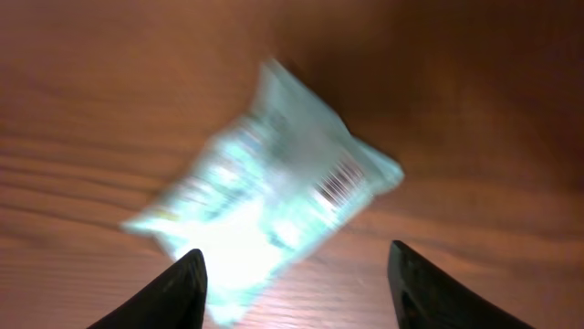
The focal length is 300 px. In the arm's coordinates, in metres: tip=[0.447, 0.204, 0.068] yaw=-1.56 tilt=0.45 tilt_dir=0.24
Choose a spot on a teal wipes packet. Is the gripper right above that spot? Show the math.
Teal wipes packet: pixel (285, 176)
Where the gripper would land: (304, 226)
Gap right in the image: about -0.011 m
Gap up in the image: about 0.027 m
Image right, in the arm's axes = (cos(yaw), sin(yaw)) = (cos(-1.56), sin(-1.56)) = (0.011, -1.000)
Image up, in the arm's axes = (-sin(yaw), cos(yaw)) = (1.000, 0.011)
Move = gap right * image right + gap up * image up = -0.011 * (0.011, -1.000) + 0.027 * (1.000, 0.011) = (0.027, 0.011) m
Target = tip + move = (0.447, 0.204) + (0.027, 0.011) = (0.474, 0.215) m
Distance to move = sqrt(0.027^2 + 0.011^2) = 0.029 m
Lined up (within 0.02 m)? 0.029 >= 0.02, so no
